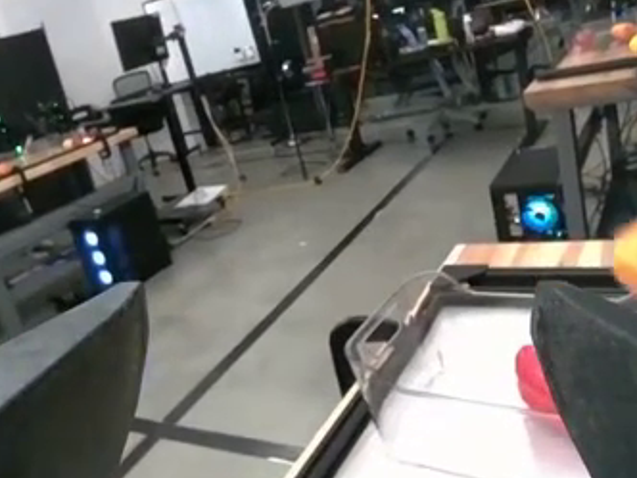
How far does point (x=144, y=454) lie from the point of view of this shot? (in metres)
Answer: 2.066
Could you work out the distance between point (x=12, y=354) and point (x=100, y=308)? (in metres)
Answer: 0.017
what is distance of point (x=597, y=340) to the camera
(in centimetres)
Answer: 9.0
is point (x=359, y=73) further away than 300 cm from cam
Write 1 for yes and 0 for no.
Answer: 1
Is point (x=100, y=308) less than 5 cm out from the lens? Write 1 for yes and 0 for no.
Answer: 0
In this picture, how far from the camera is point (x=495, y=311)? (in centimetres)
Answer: 76.2
